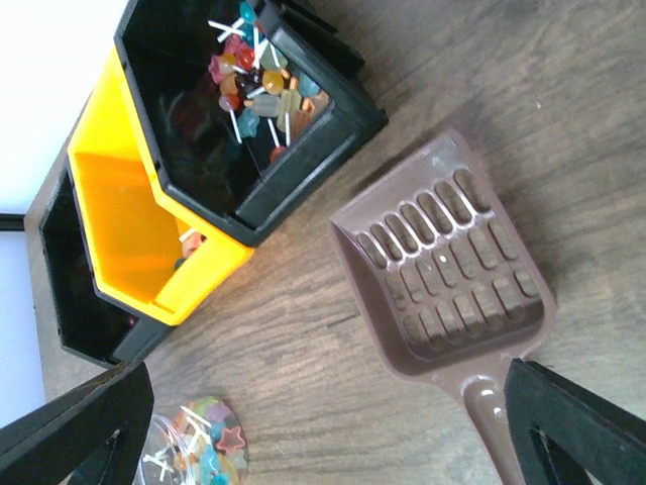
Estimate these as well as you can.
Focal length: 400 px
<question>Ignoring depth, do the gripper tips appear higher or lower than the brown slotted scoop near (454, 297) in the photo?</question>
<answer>The gripper tips are lower in the photo.</answer>
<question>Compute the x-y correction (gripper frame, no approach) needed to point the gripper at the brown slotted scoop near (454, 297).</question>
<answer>Shift 0.064m to the right and 0.037m down.</answer>
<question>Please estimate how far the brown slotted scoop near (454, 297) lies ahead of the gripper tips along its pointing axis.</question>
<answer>0.097m in the pointing direction.</answer>
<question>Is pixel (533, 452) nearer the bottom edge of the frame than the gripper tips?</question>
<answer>Yes.</answer>
